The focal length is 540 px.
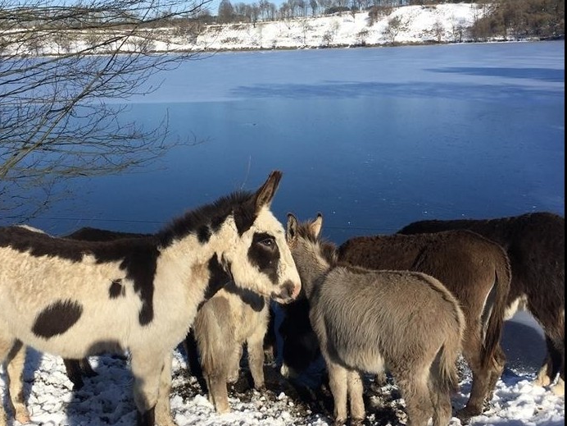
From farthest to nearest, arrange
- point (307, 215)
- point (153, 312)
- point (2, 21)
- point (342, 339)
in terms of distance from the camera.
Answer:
point (307, 215)
point (2, 21)
point (342, 339)
point (153, 312)

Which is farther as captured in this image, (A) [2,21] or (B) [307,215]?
(B) [307,215]

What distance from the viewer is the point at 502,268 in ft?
17.6

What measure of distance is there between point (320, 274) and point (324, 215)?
4.60 m

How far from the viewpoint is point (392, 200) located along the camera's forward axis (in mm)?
10650

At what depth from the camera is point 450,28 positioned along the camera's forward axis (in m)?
45.5

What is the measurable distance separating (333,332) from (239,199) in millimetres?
1690

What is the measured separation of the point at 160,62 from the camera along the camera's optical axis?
6.75 meters

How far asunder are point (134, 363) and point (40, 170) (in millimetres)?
3764

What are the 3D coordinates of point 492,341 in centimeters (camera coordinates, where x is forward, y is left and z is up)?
(544, -207, -128)

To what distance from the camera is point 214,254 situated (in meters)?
4.19

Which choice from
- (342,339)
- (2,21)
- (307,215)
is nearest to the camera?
(342,339)

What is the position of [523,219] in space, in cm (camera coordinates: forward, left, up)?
(596, -261, -7)

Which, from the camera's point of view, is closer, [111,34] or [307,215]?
[111,34]

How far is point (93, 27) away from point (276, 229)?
11.8ft

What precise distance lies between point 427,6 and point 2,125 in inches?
2087

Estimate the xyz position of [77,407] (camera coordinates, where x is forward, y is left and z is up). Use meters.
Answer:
(5.27, 2.02, -1.90)

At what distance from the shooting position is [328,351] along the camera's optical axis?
17.0ft

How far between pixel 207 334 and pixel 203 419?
80cm

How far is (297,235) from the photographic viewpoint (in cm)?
590

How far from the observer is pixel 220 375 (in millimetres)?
5365

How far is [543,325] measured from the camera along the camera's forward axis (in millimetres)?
5583

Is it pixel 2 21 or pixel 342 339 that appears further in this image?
pixel 2 21
